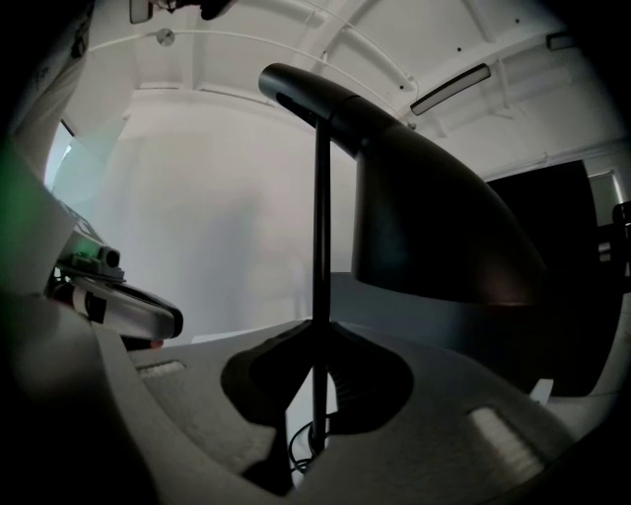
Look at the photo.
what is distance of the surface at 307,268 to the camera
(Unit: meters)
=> 1.598 meters
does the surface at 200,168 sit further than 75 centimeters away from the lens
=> Yes
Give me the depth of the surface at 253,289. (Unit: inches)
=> 51.4 inches
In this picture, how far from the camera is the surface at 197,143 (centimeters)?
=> 121.5 centimeters
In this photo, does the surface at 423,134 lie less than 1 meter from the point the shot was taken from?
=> No
